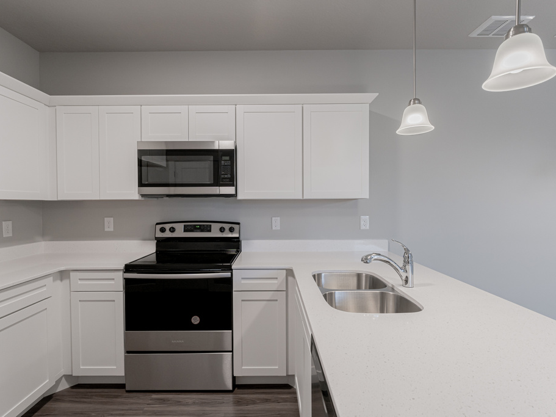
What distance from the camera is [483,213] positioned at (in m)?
2.73

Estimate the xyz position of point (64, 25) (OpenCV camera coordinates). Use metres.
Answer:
(-1.57, -1.35, 2.23)

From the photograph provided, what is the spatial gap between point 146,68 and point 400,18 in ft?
6.83

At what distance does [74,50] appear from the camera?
262 cm

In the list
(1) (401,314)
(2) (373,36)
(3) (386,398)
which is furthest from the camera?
(2) (373,36)

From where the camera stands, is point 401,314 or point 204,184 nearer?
point 401,314

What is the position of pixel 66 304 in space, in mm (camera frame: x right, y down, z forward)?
(-1472, 665, 2104)

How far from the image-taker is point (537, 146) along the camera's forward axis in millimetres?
2711

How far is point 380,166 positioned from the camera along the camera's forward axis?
2725 mm

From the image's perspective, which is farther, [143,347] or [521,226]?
[521,226]

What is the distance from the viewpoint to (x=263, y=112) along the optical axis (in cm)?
239

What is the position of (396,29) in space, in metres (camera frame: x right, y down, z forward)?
(0.91, -1.37, 2.38)

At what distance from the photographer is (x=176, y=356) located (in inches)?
82.4

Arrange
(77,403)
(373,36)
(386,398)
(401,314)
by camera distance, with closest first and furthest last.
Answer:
(386,398), (401,314), (77,403), (373,36)

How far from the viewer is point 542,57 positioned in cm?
91

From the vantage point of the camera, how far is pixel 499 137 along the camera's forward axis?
2712 millimetres

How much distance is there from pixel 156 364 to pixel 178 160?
4.77 feet

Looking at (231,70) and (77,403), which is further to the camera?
(231,70)

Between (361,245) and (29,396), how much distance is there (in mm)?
2538

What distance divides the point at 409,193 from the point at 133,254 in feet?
8.06

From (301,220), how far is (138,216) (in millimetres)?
1425

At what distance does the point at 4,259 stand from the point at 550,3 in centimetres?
421

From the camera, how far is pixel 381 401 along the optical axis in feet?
2.25
